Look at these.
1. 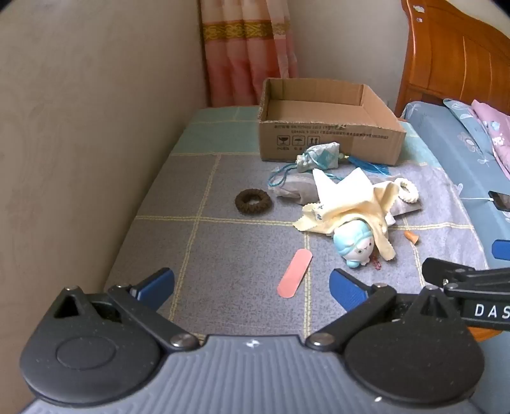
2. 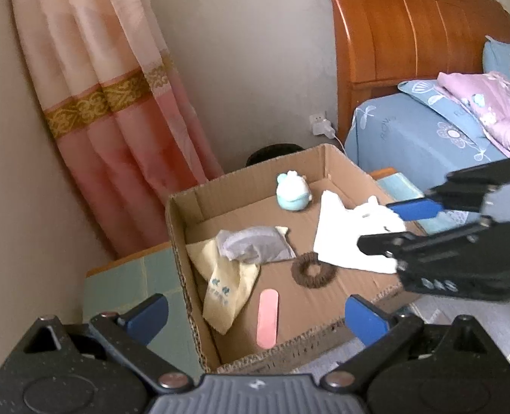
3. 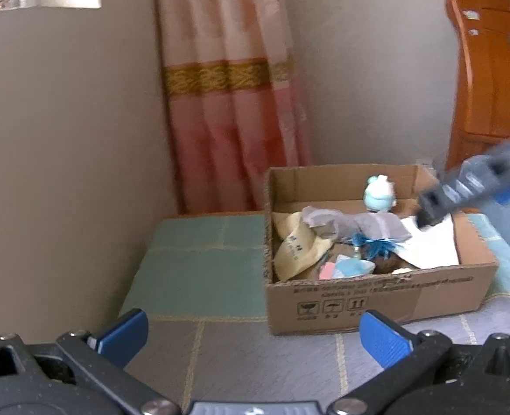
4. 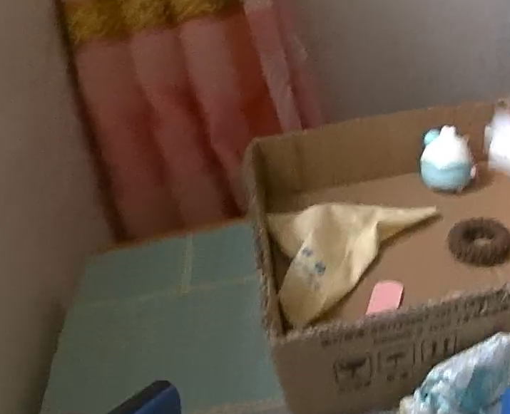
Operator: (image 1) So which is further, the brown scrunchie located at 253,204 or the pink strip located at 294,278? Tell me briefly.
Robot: The brown scrunchie lies farther out.
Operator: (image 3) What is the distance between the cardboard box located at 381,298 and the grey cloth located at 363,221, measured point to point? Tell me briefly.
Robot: Looks like 14.7 cm.
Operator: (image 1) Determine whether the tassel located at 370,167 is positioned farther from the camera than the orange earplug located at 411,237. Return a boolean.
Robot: true
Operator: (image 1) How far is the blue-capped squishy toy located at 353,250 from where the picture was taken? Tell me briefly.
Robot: It's 24.0 cm away.
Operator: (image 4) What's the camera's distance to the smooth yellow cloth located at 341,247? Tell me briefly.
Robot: That's 37.8 cm.
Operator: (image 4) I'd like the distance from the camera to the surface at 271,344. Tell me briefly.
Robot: It's about 25.3 cm away.
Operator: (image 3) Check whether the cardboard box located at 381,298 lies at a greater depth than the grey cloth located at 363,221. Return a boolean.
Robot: false
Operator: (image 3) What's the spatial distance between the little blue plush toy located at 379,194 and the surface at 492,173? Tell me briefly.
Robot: approx 28.3 cm
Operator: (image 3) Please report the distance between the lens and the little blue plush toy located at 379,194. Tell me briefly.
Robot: Estimated at 44.8 cm.
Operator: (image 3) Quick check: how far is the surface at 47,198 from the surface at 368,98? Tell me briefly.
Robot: About 107.0 cm.
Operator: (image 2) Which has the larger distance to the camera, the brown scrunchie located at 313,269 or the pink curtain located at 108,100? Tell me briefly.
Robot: The pink curtain is farther.
